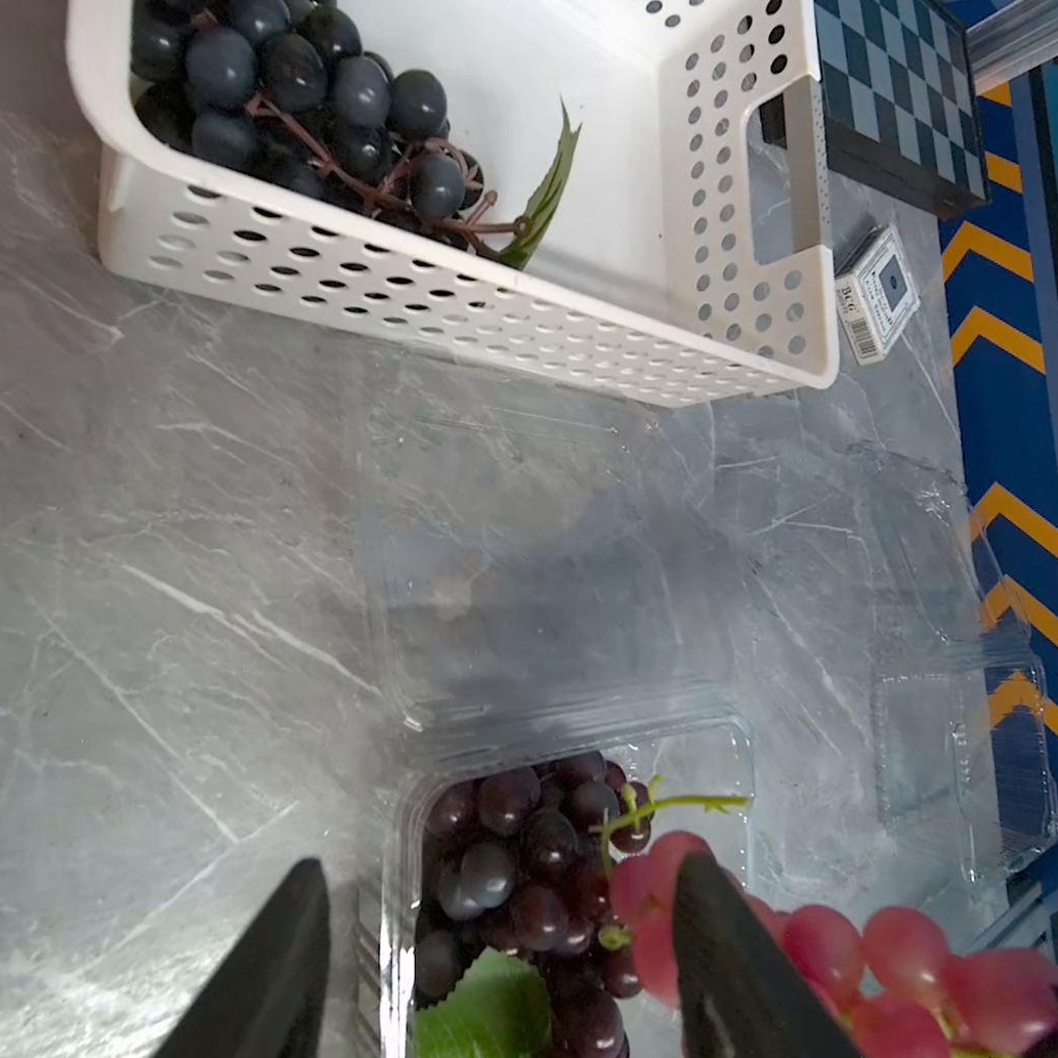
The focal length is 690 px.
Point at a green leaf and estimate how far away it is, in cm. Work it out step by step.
Pixel: (484, 1031)
Edges: (412, 1039), (548, 1039)
Apparent size = 548 - 412 = 136 px
Physical size ≈ 4.1 cm
Distance = focal length * physical size / apparent size = 690 * 4.1 / 136 = 20.8 cm
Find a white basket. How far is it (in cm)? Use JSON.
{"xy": [615, 7], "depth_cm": 35.7}
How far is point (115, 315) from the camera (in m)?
0.209
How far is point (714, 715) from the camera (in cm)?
36.1
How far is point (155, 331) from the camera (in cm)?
21.5
